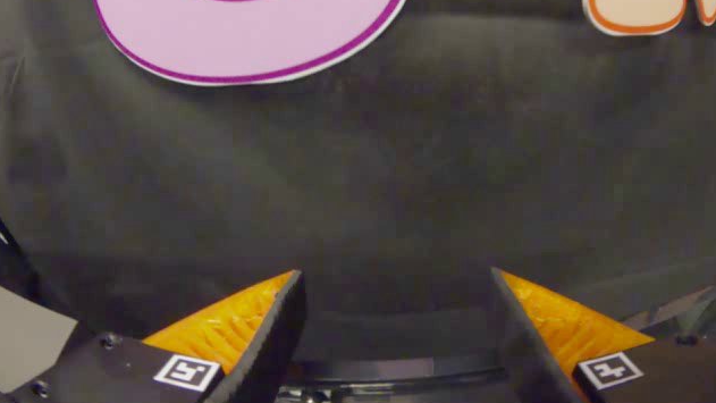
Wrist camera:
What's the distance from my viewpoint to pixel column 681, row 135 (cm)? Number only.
24.9
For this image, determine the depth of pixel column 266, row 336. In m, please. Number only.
0.105
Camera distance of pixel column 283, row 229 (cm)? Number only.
34.2
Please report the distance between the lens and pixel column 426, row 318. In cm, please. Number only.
43.2
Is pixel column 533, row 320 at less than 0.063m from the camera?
No.
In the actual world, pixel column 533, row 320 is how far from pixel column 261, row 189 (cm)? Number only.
25.3
